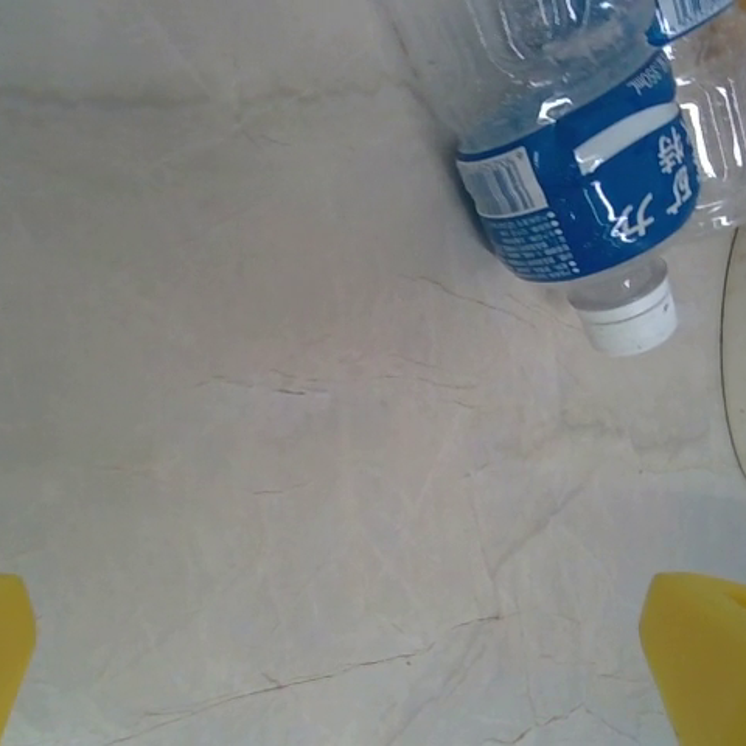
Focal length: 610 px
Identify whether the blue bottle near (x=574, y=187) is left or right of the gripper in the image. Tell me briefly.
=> Going by the photo, right.
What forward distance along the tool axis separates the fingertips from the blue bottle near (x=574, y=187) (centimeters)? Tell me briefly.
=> About 10.1 cm.
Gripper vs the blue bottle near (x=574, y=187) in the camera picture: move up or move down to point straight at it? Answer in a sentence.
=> Move the hand up.
